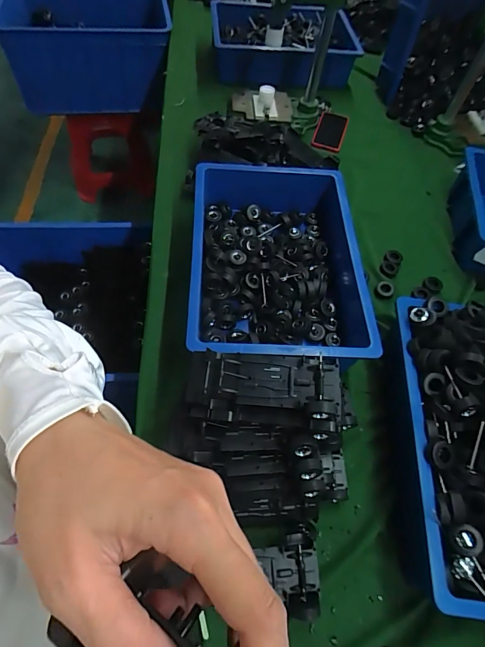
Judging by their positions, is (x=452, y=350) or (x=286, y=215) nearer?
(x=452, y=350)

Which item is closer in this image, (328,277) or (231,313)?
(231,313)

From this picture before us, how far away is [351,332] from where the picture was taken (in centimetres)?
74.1

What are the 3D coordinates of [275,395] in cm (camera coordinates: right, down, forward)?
(4.2, 9.4, 48.5)

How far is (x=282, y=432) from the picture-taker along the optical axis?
50.1 centimetres

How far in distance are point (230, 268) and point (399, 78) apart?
1.080m

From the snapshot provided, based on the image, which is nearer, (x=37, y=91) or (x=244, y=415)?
(x=244, y=415)

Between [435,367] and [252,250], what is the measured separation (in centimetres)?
39.4

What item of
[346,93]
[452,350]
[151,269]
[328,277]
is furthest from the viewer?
[346,93]

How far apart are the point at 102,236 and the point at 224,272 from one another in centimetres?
55.0

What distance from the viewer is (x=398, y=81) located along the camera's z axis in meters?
1.311

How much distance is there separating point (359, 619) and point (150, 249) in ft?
3.129

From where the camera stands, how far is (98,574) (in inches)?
5.45

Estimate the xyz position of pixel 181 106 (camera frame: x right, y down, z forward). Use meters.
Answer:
(-0.184, -0.647, 1.123)

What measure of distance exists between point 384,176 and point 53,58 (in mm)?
1311

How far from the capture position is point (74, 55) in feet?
4.656

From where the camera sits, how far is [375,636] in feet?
1.690

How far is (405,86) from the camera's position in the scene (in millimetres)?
1318

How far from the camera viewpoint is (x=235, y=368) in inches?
19.74

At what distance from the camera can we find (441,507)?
51.3cm

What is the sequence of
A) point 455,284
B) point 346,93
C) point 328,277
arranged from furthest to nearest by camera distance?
point 346,93, point 455,284, point 328,277

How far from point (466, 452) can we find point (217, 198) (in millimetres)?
686

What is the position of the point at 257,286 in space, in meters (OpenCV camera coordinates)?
(0.030, -0.075, 0.767)
